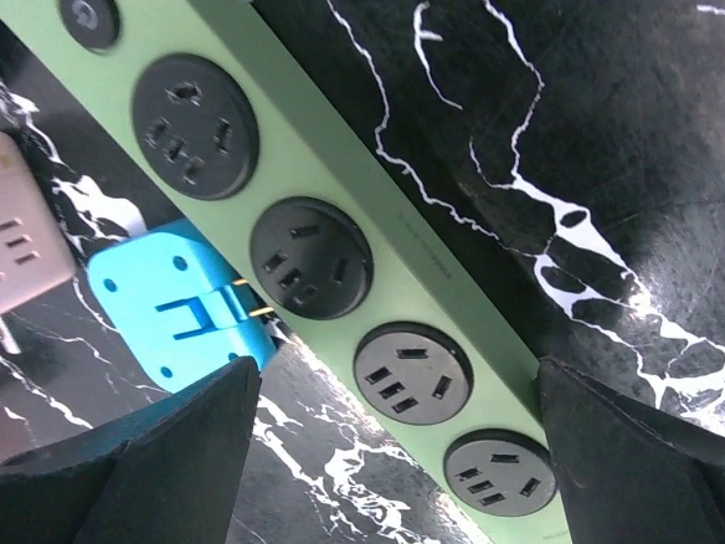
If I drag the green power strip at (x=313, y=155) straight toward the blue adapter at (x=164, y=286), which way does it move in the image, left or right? left
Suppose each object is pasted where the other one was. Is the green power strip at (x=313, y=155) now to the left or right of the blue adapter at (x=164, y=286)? left
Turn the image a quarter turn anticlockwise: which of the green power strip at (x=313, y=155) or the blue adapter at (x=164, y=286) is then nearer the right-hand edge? the blue adapter
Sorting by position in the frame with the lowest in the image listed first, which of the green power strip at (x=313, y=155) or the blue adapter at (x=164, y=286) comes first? the blue adapter
